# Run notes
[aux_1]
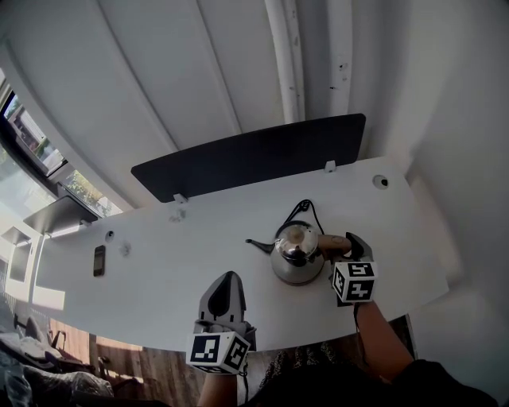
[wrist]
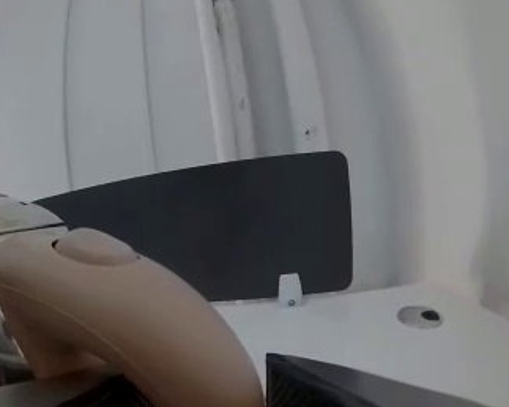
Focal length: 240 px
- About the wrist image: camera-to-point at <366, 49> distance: 27.9 inches
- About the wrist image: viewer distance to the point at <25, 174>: 24.9 inches
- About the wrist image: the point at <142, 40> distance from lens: 26.4 inches
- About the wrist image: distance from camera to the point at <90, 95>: 25.9 inches
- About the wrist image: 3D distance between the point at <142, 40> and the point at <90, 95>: 9.8 inches
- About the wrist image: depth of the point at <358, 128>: 28.7 inches
